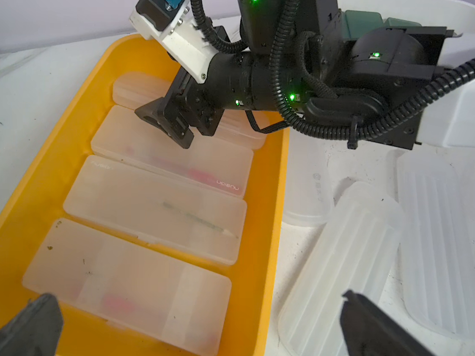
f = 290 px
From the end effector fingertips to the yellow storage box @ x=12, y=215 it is 9.5 in.
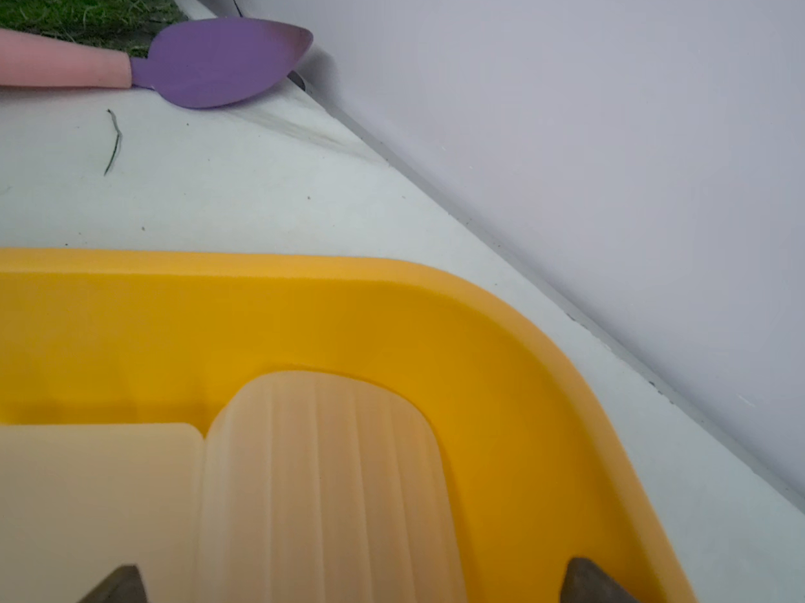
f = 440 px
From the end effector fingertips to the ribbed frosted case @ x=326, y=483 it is 1.6 in.
